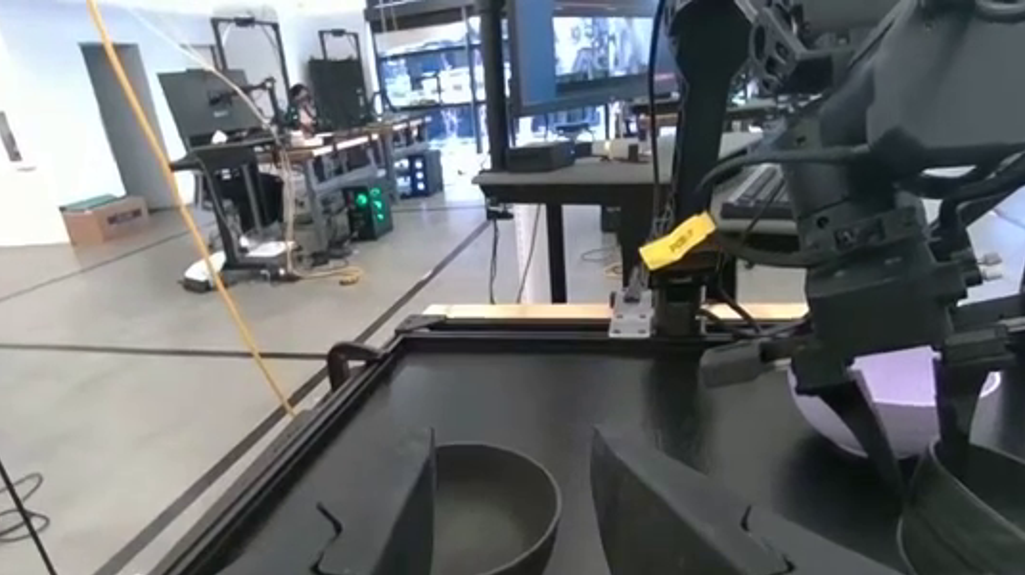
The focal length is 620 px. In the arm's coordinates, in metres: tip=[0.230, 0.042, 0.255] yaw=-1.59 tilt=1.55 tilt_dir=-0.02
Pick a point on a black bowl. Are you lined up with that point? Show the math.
Black bowl: at (499, 491)
Spot straight below the gripper: below the image
Offset right in the image: about -0.004 m
Offset up in the image: about 0.304 m
Image right, in the arm's axes = (cos(yaw), sin(yaw)) = (cos(-1.59), sin(-1.59)) = (-0.019, -1.000)
Image up, in the arm's axes = (-sin(yaw), cos(yaw)) = (1.000, -0.019)
Move = offset right * image right + offset up * image up = -0.004 * (-0.019, -1.000) + 0.304 * (1.000, -0.019) = (0.304, -0.002) m
New position = tip + move = (0.230, 0.042) + (0.304, -0.002) = (0.534, 0.040) m
Distance to move = sqrt(0.304^2 + (-0.002)^2) = 0.304 m
Lined up (within 0.02 m)? 0.304 >= 0.02, so no
